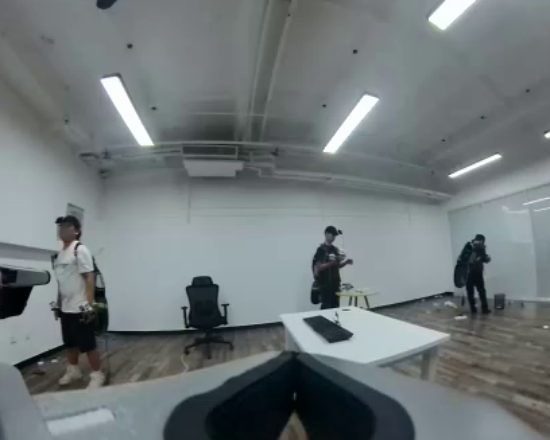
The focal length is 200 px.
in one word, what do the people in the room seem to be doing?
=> standing
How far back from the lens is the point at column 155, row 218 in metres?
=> 3.48
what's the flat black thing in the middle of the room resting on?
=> a white table
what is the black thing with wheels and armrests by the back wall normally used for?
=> it's for sitting on, usually at a desk.
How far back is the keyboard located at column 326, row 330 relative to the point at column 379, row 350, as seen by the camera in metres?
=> 0.29
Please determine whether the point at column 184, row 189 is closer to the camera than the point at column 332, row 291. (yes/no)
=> No
